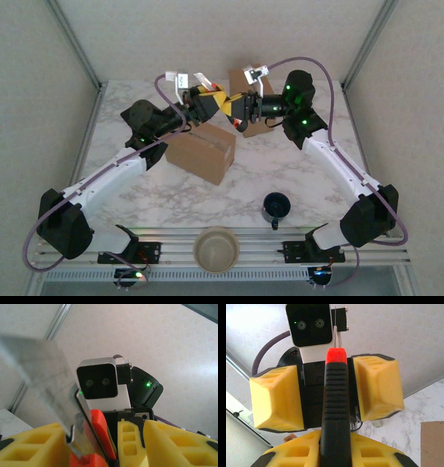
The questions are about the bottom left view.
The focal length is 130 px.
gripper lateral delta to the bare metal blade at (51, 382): Left: 2 centimetres.
